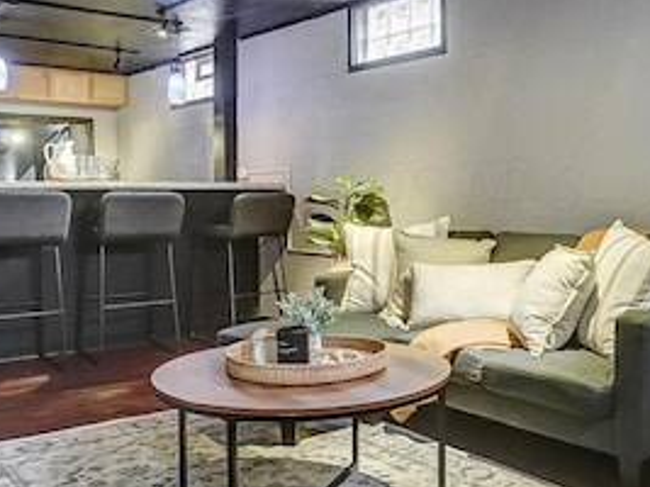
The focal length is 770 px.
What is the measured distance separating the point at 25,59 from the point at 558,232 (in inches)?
229

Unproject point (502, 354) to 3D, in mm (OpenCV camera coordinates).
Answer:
(701, 429, 2969)

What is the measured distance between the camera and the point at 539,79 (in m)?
3.91

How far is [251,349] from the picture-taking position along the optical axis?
2.67 meters

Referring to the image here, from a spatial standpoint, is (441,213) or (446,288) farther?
(441,213)

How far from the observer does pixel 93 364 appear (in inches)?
200

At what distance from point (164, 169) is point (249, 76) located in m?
1.79

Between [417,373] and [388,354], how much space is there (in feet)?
0.75

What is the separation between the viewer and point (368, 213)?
4.90 metres

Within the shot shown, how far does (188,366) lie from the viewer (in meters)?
2.67

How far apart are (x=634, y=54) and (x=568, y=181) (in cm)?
71

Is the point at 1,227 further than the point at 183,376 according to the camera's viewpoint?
Yes

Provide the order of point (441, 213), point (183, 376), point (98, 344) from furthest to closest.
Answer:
point (98, 344) → point (441, 213) → point (183, 376)

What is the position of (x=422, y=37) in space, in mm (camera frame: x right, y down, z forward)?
(623, -1303, 4738)

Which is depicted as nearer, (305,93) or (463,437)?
(463,437)

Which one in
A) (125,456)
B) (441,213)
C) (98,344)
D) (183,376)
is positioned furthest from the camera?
(98,344)

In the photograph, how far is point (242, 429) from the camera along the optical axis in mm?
3565

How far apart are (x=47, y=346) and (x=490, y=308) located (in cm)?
322

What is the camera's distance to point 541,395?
2.74 meters

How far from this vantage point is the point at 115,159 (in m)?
8.52

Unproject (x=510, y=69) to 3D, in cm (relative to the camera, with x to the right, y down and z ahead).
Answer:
(102, -96, 408)

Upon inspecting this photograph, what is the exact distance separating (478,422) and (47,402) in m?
2.18

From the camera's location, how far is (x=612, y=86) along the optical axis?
3530 millimetres
